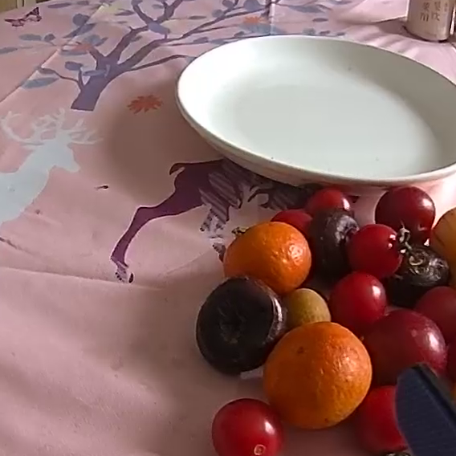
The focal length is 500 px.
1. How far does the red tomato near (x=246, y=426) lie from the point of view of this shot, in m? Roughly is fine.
0.18 meters
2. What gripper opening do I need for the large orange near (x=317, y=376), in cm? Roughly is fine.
4 centimeters
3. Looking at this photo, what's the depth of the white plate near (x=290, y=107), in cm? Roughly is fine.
42 centimeters
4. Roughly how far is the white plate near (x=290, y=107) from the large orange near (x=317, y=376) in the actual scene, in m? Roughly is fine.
0.29 meters
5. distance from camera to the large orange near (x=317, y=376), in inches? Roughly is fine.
7 inches
